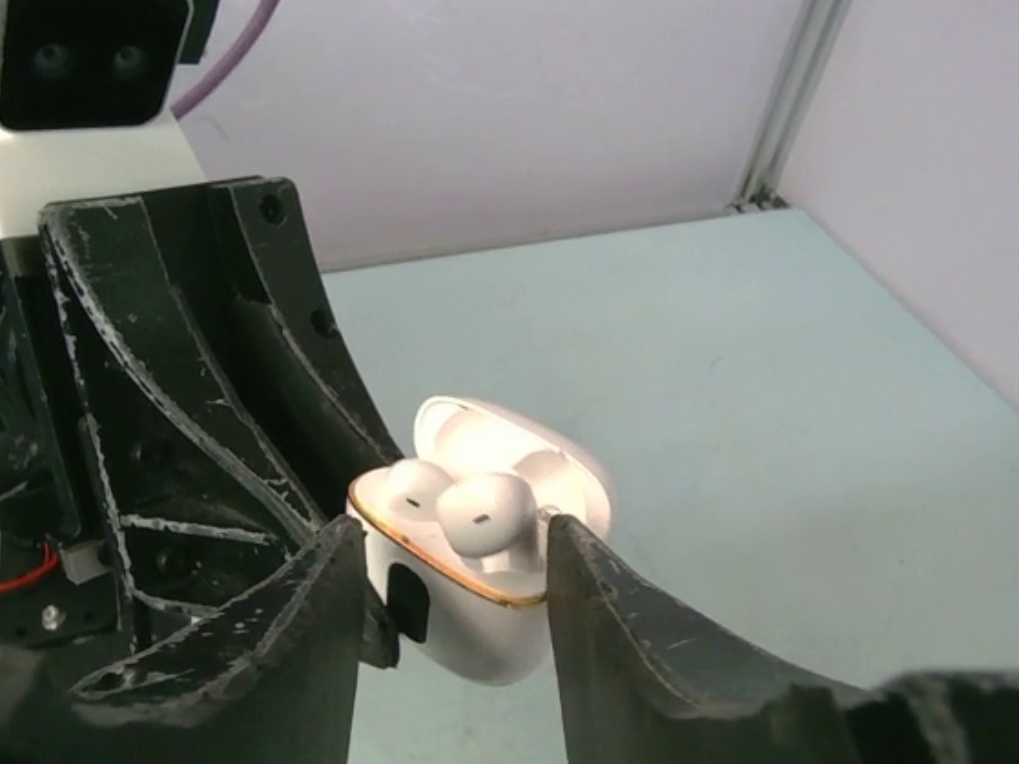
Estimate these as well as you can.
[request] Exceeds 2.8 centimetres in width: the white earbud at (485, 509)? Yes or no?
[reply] no
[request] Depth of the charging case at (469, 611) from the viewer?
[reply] approximately 15.1 centimetres
